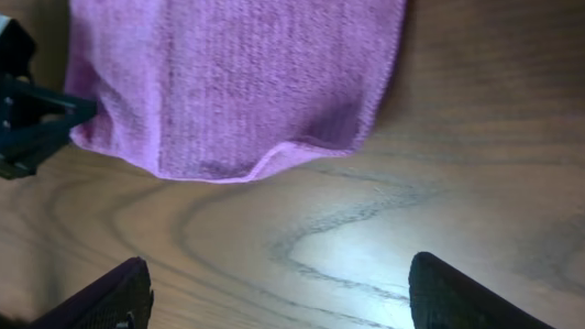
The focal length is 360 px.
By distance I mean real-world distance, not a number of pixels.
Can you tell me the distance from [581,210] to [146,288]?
17.3cm

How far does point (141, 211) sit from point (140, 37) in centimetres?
14.5

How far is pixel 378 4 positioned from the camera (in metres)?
0.183

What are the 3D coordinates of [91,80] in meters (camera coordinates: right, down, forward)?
(-0.179, -0.075, 0.305)

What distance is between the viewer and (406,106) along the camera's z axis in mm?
186

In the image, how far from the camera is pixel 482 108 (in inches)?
6.68

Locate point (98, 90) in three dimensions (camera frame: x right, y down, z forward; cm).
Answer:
(-17.1, -6.5, 30.2)

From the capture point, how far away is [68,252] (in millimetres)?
371

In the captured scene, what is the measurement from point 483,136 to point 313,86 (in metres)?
0.091

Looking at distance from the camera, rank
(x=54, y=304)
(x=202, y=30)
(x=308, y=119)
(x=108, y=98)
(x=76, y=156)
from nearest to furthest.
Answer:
(x=308, y=119)
(x=202, y=30)
(x=108, y=98)
(x=76, y=156)
(x=54, y=304)

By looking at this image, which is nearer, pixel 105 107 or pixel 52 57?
pixel 105 107

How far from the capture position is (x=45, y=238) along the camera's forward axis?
39.3cm

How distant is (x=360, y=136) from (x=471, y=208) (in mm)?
63

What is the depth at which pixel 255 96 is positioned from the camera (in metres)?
0.229

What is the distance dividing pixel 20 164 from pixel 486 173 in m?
0.335

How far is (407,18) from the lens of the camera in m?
0.180

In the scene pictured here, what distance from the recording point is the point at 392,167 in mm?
194

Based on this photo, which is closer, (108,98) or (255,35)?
(255,35)

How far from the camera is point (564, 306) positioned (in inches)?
6.46

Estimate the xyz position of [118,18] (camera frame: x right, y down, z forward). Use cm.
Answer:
(-14.6, -12.3, 28.6)

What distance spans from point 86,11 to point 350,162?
273 mm

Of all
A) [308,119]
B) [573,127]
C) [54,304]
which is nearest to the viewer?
[573,127]

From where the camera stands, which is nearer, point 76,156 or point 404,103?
point 404,103
